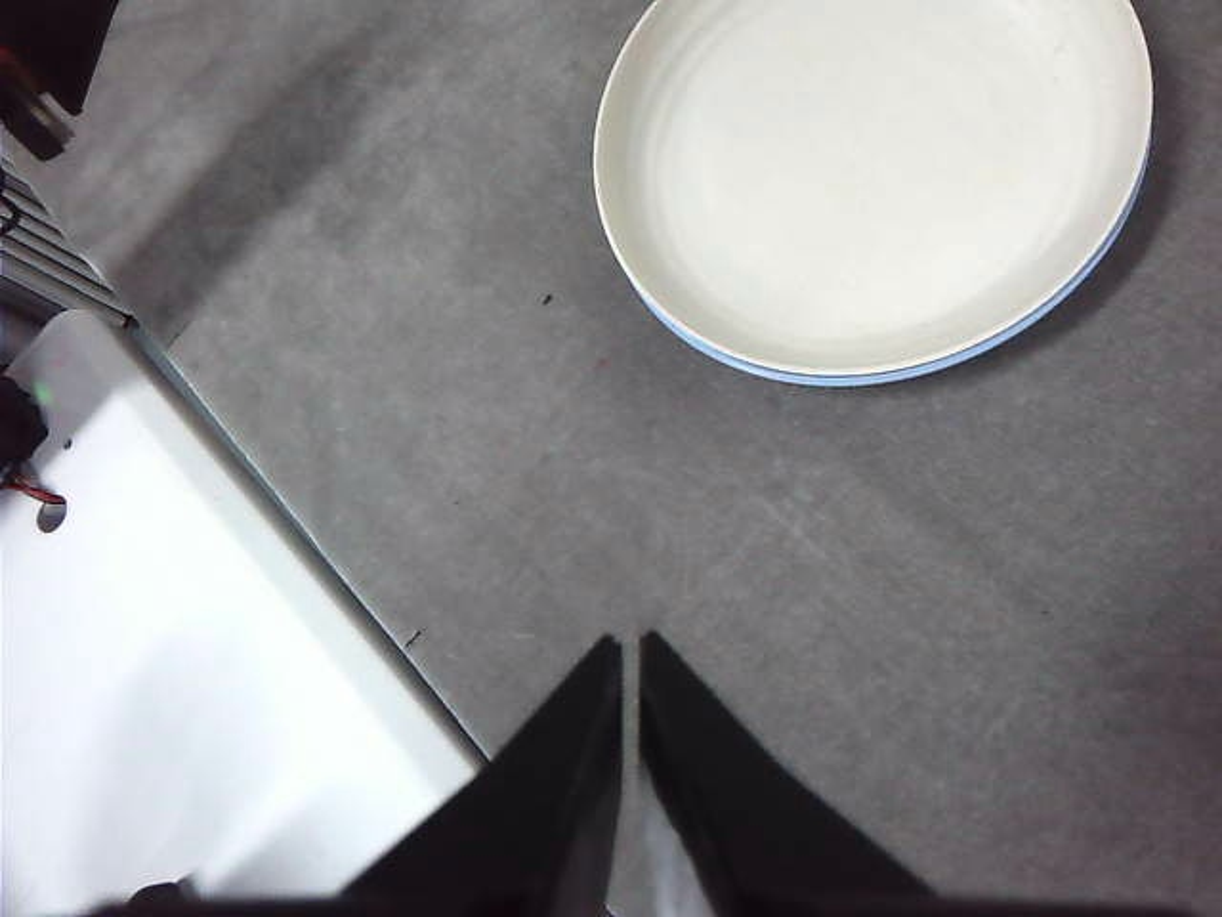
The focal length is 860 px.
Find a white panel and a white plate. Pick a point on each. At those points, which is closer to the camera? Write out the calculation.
White panel: pixel (172, 688), depth ≈ 38.6 cm
White plate: pixel (875, 176), depth ≈ 34.1 cm
Compare the depths: 34.1 < 38.6
Closer to the camera: white plate
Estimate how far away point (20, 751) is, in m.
0.40
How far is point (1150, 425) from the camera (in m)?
0.29
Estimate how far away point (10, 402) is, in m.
0.45
